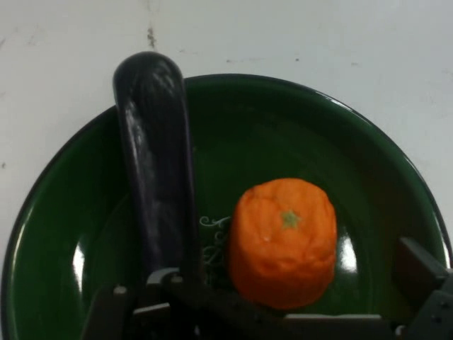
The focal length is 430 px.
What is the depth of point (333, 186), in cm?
25.2
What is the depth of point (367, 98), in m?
0.29
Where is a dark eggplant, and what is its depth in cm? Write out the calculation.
Pixel: (156, 171)
Opposite edges: (126, 166), (191, 155)
Size in the image = √((191 − 126)² + (166 − 155)²) = 66 px
Real size ≈ 3.3 cm
Depth = focal length × real size ÷ size in the image = 430 × 3.3 ÷ 66 = 21.5 cm
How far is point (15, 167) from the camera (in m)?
0.28
